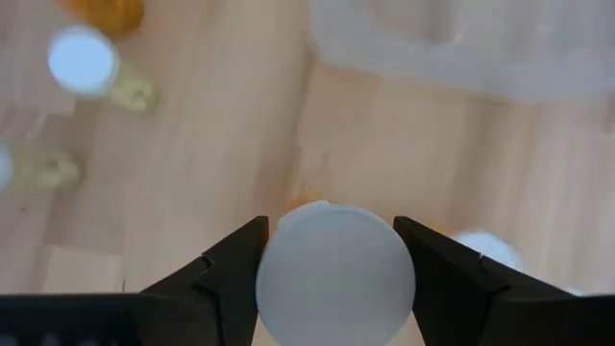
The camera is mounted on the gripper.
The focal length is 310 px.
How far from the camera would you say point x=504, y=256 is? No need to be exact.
~15 cm
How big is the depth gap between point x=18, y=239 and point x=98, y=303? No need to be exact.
~15 cm
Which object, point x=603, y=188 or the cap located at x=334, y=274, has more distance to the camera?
point x=603, y=188
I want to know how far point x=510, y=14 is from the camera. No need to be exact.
~22 cm
